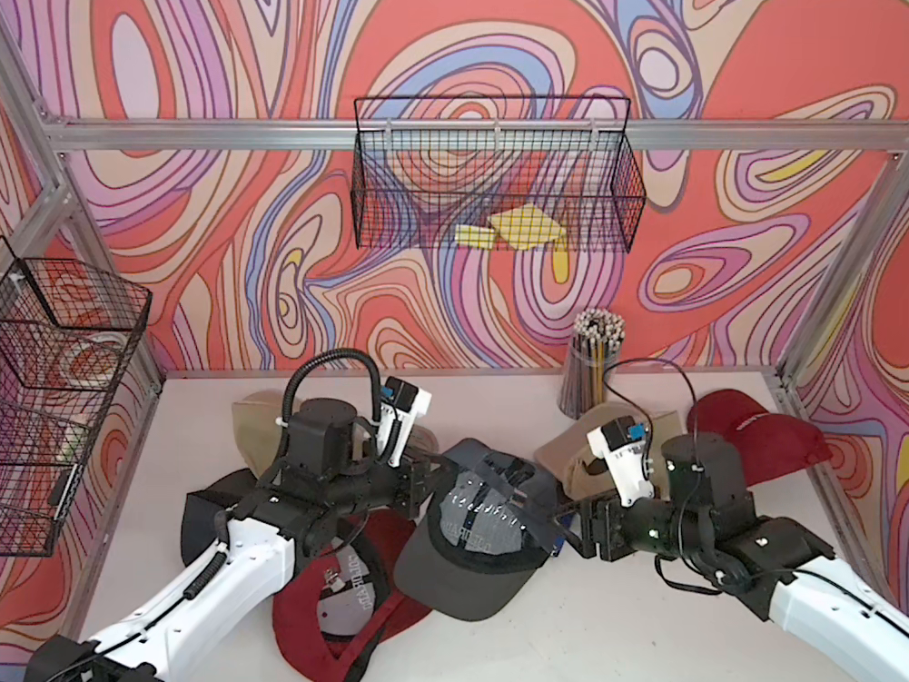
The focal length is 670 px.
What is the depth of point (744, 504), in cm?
61.6
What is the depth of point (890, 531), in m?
1.01
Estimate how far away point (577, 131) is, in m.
0.89
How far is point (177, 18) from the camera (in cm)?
82.3
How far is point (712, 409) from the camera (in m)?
1.18
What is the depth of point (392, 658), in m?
0.89
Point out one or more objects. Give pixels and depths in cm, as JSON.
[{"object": "yellow sticky notes", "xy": [522, 225], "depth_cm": 92.3}, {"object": "pencil cup with pencils", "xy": [593, 353], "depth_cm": 104.6}]
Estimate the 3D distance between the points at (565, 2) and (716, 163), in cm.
32.2
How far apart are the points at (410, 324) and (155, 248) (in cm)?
43.4
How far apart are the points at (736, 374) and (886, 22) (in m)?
0.58
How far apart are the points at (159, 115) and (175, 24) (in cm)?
12.2
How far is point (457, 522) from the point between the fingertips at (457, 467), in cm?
15.0
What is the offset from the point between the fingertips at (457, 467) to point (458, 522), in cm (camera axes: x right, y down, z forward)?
0.4, 8.3, 12.5
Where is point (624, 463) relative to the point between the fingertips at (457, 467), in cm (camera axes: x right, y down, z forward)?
17.8, -0.8, -8.8
